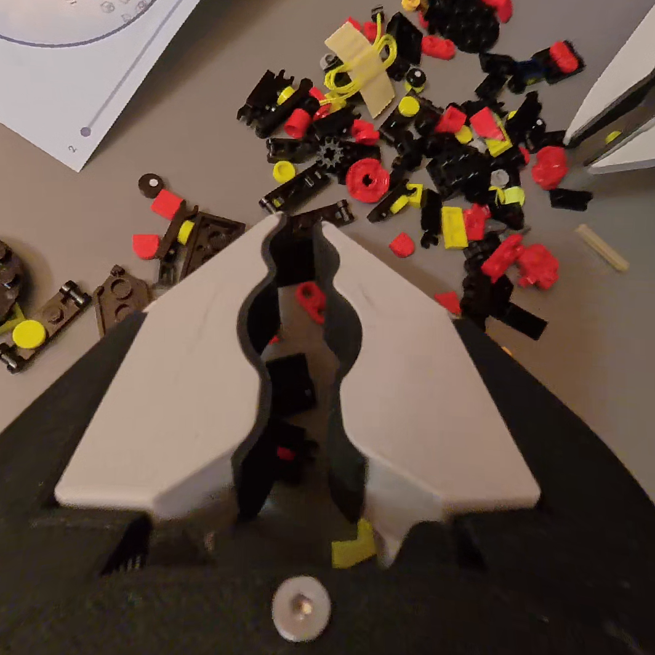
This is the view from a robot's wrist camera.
Question: Determine the distance from the point at (10, 99) to the point at (388, 55).
A) 8 centimeters
B) 14 centimeters
C) 4 centimeters
Answer: B

Question: How much further away from here is the point at (388, 55) than the point at (447, 371)?
A) 22 centimeters
B) 46 centimeters
C) 94 centimeters
D) 11 centimeters
Answer: D

Question: Give me the range from the camera to the point at (470, 506).
A) 12 centimeters
B) 7 centimeters
C) 4 centimeters
Answer: B

Question: Find which of the point at (271, 606) and the point at (386, 21) lies farther from the camera.
A) the point at (386, 21)
B) the point at (271, 606)
Answer: A

Question: Camera distance of the point at (10, 99)?
A) 8 centimeters
B) 15 centimeters
C) 5 centimeters
Answer: B

Question: How far does the point at (32, 159) lie from the point of view of this shot?
A) 15 centimeters
B) 9 centimeters
Answer: A

Question: So how far is the point at (386, 21) from the point at (32, 159)?
A) 15 centimeters
B) 7 centimeters
Answer: A

